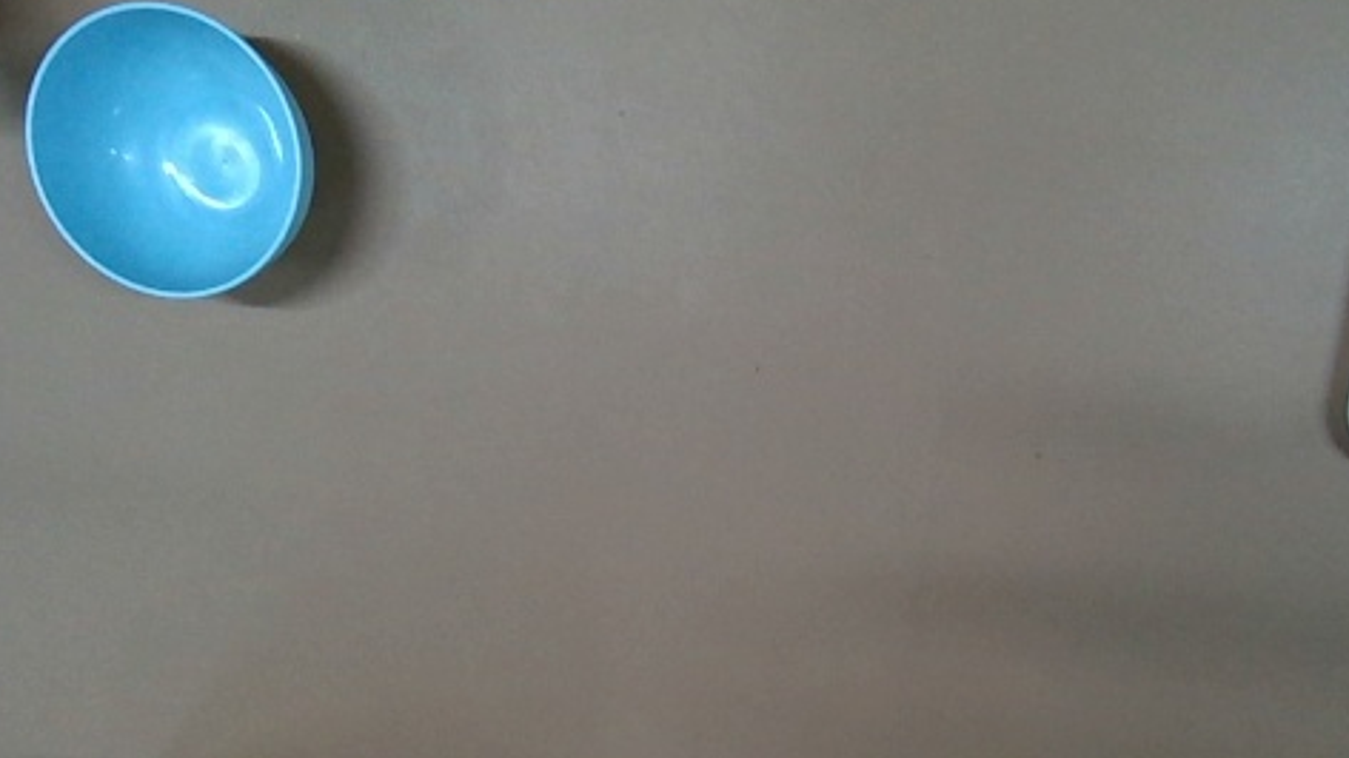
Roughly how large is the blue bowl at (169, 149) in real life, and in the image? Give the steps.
True span ≈ 13.5 cm
Opposite edges: (71, 245), (258, 57)
Span in the image = sqrt((258 - 71)^2 + (245 - 57)^2) = 265 px
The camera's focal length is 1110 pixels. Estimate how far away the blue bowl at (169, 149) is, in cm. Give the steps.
Distance = focal length * true span / span in the image = 1110 * 13.5 / 265 = 56.5 cm
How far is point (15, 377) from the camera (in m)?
0.606
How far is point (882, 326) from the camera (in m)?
0.584
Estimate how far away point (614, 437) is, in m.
0.602
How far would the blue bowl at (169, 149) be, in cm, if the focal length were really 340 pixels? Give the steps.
Distance = focal length * true span / span in the image = 340 * 13.5 / 265 = 17.3 cm
